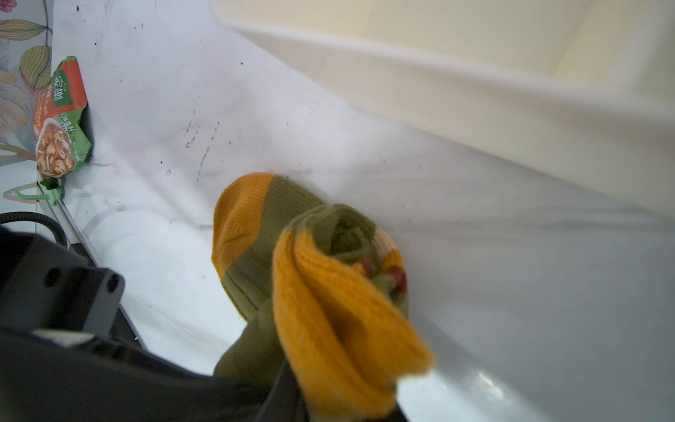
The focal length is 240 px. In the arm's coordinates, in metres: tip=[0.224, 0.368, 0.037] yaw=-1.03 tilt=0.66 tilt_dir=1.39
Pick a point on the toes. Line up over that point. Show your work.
Toes: at (339, 329)
Where the gripper would land: (352, 307)
Error right in the picture ≈ 0.021 m, after correcting for the viewing angle (in raw pixels, the point is left of the landing spot)
Error up in the picture ≈ 0.023 m, after correcting for the viewing angle (in raw pixels, the point is below the landing spot)
Picture right, in the arm's axes = (cos(yaw), sin(yaw)) = (cos(-1.03), sin(-1.03)) = (0.515, -0.857)
Picture up, in the arm's axes = (-sin(yaw), cos(yaw)) = (0.857, 0.515)
Move = error right · picture right + error up · picture up = 0.021 · (0.515, -0.857) + 0.023 · (0.857, 0.515) = (0.031, -0.006) m
Target = tip + move = (0.224, 0.368) + (0.031, -0.006) = (0.255, 0.362) m
Length of the move = √(0.031² + (-0.006)²) = 0.032 m
Already lined up (within 0.02 m)? 0.032 ≥ 0.02, so no
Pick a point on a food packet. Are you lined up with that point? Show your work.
Food packet: at (60, 120)
Where the gripper would land: (352, 307)
Error right in the picture ≈ -0.370 m
Error up in the picture ≈ 0.129 m
Picture right, in the arm's axes = (cos(yaw), sin(yaw)) = (cos(-1.03), sin(-1.03)) = (0.515, -0.857)
Picture up, in the arm's axes = (-sin(yaw), cos(yaw)) = (0.857, 0.515)
Move = error right · picture right + error up · picture up = -0.370 · (0.515, -0.857) + 0.129 · (0.857, 0.515) = (-0.080, 0.384) m
Target = tip + move = (0.224, 0.368) + (-0.080, 0.384) = (0.144, 0.752) m
Length of the move = √((-0.080)² + 0.384²) = 0.392 m
Lined up (within 0.02 m)? 0.392 ≥ 0.02, so no
